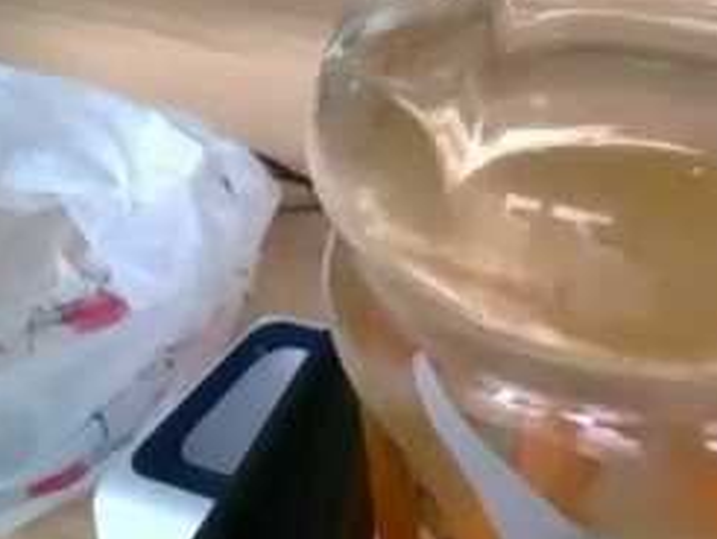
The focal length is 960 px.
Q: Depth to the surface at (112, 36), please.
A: About 30.8in.
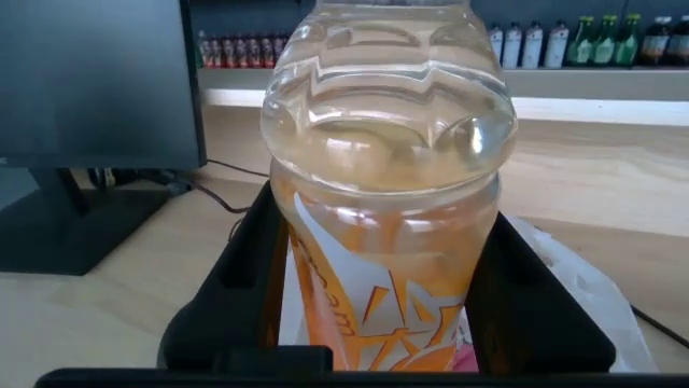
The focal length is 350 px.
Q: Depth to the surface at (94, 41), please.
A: About 14.6in.
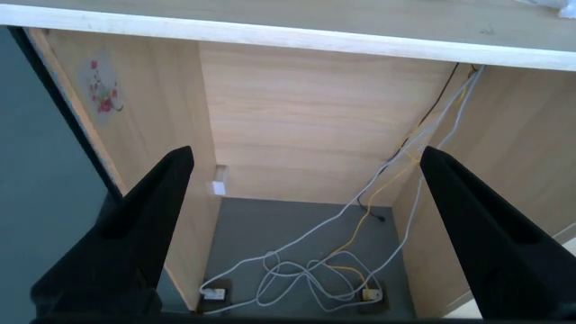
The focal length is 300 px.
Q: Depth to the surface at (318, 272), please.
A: About 43.9in.
